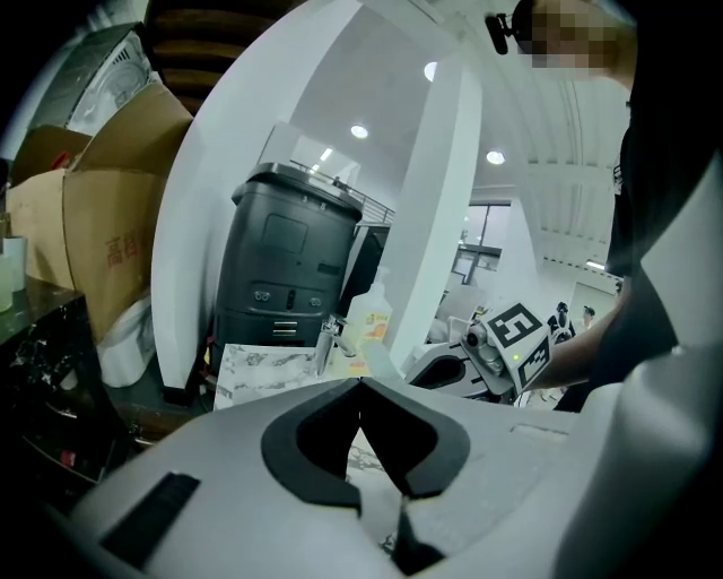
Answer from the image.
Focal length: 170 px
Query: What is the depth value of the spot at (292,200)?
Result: 0.573 m.
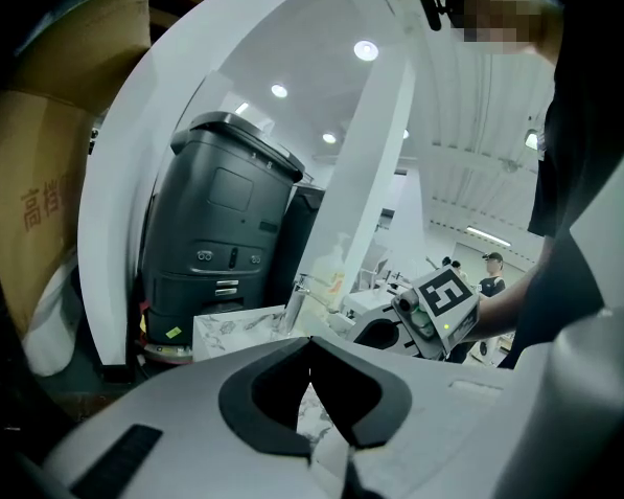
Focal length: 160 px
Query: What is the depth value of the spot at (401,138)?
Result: 0.722 m.
